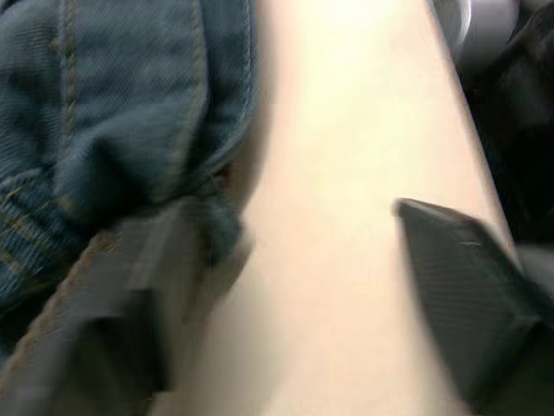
Prompt: is the spot at pixel (184, 215) more distant from the lens than the spot at pixel (314, 183)
True or false?
Response: false

Prompt: In terms of distance from the camera, does the spot at pixel (218, 19) exceed the spot at pixel (424, 258)? True or false?
Response: true

Prompt: Estimate the real-world distance between the spot at pixel (234, 214) and the spot at pixel (218, 19). (Unit: centimeters) Round it. Number only.
Response: 6

Prompt: How long would a straight line from the spot at pixel (307, 204) to the spot at pixel (424, 258) be, in centimeters? Round it. Number only.
Response: 4

